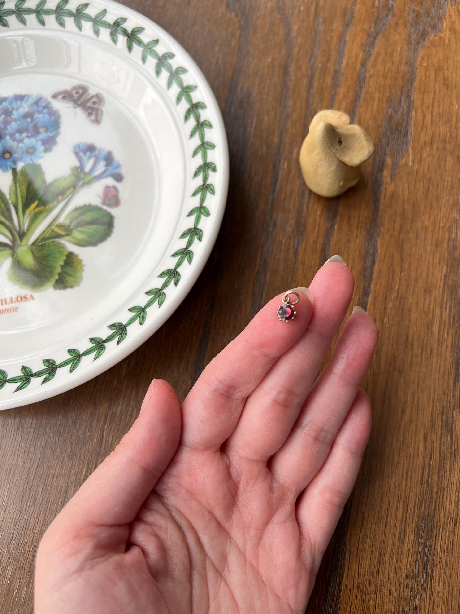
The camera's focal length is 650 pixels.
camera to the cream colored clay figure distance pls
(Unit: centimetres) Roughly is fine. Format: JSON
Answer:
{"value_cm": 27}
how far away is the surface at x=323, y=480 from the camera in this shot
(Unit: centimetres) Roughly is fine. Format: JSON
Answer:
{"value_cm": 26}
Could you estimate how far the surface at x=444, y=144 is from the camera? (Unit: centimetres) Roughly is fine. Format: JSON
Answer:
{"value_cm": 30}
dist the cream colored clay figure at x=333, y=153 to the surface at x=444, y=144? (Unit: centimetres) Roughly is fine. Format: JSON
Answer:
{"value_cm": 6}
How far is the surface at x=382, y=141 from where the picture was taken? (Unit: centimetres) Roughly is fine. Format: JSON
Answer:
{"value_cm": 30}
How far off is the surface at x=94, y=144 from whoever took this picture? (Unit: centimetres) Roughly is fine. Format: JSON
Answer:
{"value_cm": 31}
